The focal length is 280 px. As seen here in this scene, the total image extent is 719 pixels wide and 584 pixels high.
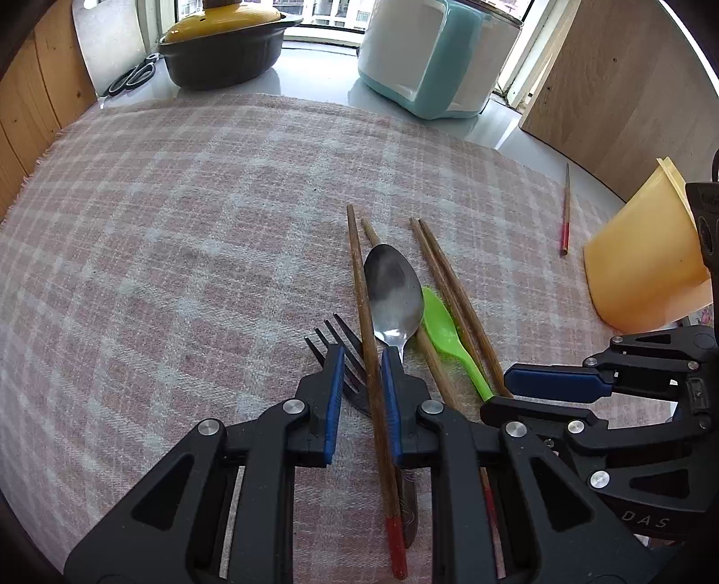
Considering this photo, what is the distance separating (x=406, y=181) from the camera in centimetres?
19.8

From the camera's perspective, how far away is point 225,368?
122 millimetres

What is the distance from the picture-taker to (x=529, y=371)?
0.116 meters

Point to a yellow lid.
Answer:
(226, 20)

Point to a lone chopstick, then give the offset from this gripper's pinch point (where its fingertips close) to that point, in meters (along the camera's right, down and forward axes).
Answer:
(567, 210), offset (0.228, -0.116, 0.104)

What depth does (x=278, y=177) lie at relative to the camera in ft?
0.584

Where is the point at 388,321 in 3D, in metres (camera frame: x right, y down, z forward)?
(0.014, 0.019, 0.140)

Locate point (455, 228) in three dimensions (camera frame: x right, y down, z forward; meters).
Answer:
(0.068, -0.039, 0.187)

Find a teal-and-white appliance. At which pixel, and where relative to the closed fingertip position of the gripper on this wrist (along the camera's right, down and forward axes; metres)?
(441, 59), offset (0.065, -0.215, 0.030)

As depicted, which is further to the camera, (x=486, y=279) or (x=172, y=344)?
(x=486, y=279)

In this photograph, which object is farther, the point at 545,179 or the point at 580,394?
the point at 545,179

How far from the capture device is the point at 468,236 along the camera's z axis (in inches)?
7.37

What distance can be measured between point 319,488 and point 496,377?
4.54 inches

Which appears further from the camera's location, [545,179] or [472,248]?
[545,179]

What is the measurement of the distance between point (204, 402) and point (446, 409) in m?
0.112

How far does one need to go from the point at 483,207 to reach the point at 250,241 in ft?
0.580

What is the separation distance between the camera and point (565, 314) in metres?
0.177

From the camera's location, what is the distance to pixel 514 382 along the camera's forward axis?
124mm

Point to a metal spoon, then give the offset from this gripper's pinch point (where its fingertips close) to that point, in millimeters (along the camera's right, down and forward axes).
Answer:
(394, 292), offset (18, -30, 13)

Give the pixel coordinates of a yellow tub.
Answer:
(642, 265)

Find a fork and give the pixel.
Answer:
(356, 361)

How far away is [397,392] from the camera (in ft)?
0.288

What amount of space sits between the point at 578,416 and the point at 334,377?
0.098m
